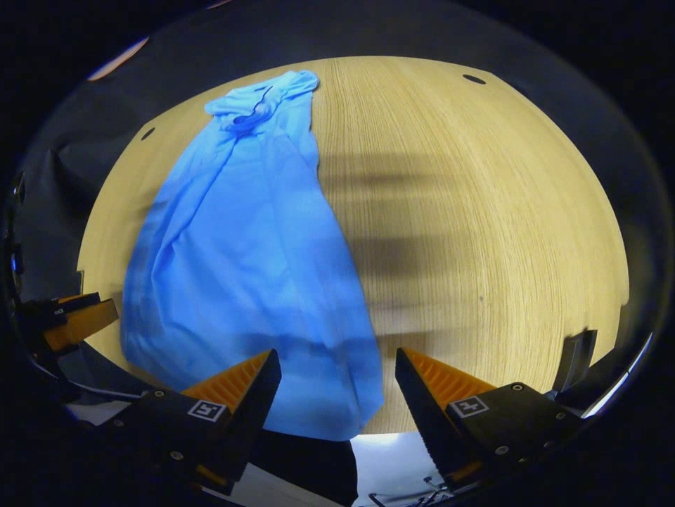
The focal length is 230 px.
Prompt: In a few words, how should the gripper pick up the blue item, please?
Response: Pinch an edge and lift gently.

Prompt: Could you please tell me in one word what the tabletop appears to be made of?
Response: Wood

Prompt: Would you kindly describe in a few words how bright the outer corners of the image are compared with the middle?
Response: Much darker than the middle.

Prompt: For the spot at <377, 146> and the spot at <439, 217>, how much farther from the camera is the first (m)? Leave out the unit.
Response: 0.035

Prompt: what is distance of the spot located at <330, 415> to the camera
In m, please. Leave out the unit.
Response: 0.133

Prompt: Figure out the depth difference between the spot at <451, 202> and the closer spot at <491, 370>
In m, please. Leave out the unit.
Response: 0.050

